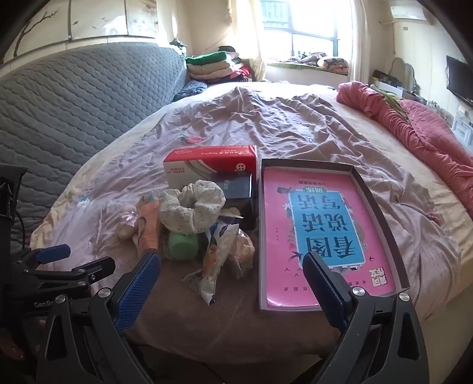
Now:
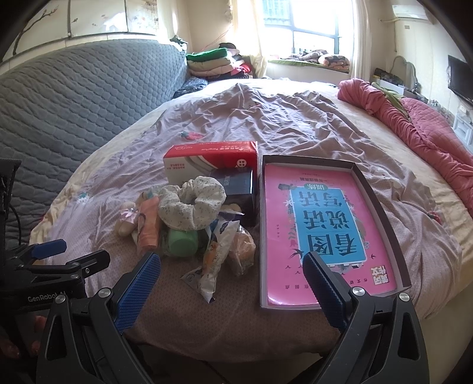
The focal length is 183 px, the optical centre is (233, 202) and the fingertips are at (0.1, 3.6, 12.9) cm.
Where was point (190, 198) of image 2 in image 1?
[190, 202]
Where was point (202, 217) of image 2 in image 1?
[202, 221]
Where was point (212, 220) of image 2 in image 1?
[211, 224]
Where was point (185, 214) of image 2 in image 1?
[185, 218]
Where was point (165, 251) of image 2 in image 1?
[166, 254]
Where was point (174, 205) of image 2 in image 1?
[175, 208]
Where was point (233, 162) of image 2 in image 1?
[232, 166]
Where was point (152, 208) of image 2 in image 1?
[153, 211]
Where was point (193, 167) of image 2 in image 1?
[192, 170]
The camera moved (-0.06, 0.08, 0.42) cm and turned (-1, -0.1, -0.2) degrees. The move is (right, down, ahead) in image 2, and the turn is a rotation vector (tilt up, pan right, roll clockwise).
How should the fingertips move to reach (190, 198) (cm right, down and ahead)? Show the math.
Same point in image 1: (190, 202)
Lens distortion: small
Corrected for the turn = (190, 202) rotated by (1, 0.1, 0.2) degrees = (190, 199)
Disparity in y = 199 − 198 = 1 px, too small to triangulate
Estimated depth ≈ 25.8 cm
Right of the camera ≈ -6.2 cm
Down from the camera ≈ -0.5 cm
Offset = (right, down, depth) − fingertips = (-6.2, -0.5, 25.8) − (0.1, 3.6, 12.9) = (-6.3, -4.1, 12.9) cm
Between the fingers? no
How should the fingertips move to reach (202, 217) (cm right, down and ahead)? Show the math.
Same point in image 1: (202, 221)
Lens distortion: small
Corrected for the turn = (202, 221) rotated by (1, 0.1, 0.2) degrees = (202, 218)
Disparity in y = 218 − 217 = 1 px, too small to triangulate
Estimated depth ≈ 22.1 cm
Right of the camera = (x − centre x) × depth ÷ focal length = (202 − 233) × 22.1 ÷ 183 = -3.7 cm
Down from the camera = (y − centre y) × depth ÷ focal length = (217 − 202) × 22.1 ÷ 183 = 1.8 cm
Offset = (right, down, depth) − fingertips = (-3.7, 1.8, 22.1) − (0.1, 3.6, 12.9) = (-3.8, -1.8, 9.2) cm
Between the fingers? no
